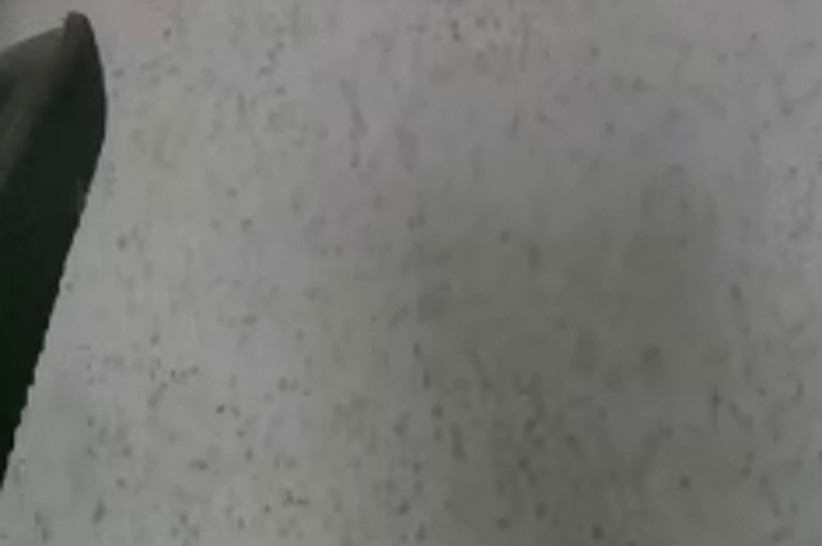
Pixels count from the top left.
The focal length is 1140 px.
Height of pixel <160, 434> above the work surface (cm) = 0.0
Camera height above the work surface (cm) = 36.5
